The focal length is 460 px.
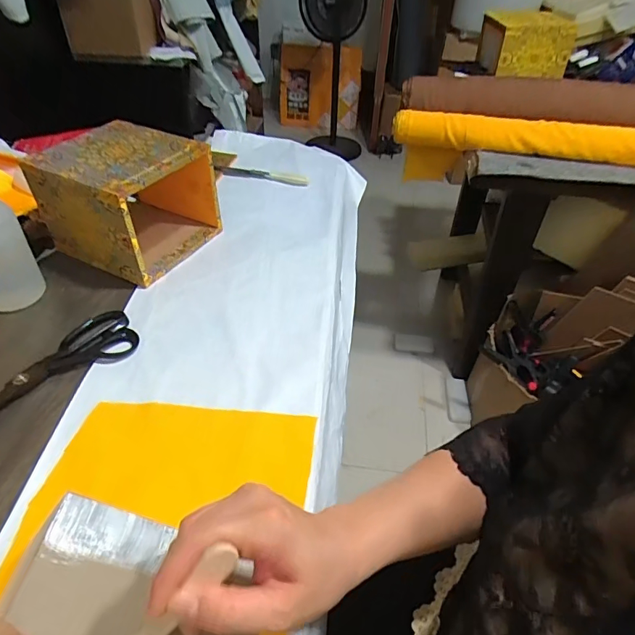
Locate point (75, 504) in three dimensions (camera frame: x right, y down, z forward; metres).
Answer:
(-0.169, 0.131, 0.318)

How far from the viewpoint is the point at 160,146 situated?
630 millimetres

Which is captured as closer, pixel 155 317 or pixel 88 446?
pixel 88 446

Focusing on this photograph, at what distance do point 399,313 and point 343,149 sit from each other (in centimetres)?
137.9

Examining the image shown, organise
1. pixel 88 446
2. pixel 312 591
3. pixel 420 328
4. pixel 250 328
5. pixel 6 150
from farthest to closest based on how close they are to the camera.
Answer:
pixel 420 328 > pixel 6 150 > pixel 250 328 > pixel 88 446 > pixel 312 591

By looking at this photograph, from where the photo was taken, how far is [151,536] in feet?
1.104

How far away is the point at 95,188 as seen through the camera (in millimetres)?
550

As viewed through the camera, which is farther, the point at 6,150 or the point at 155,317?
the point at 6,150

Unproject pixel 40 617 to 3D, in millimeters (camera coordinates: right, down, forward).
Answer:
(-167, 181, 275)

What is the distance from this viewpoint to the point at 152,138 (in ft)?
2.131

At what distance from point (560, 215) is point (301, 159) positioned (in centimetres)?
61.6

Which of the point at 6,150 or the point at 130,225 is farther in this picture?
the point at 6,150

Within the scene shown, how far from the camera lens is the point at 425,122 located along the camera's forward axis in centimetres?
99.6

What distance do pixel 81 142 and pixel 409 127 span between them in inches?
26.71

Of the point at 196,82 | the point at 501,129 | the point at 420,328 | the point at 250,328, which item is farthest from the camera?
the point at 420,328

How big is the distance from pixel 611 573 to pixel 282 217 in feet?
2.178

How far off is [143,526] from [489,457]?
0.281 metres

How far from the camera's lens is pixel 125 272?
2.097 feet

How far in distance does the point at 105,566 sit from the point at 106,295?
0.407 m

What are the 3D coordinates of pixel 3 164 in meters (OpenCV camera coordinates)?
(-0.539, -0.261, 0.781)

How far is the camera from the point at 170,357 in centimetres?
53.5

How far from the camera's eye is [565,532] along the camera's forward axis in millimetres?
236

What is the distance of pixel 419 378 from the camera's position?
4.761 ft
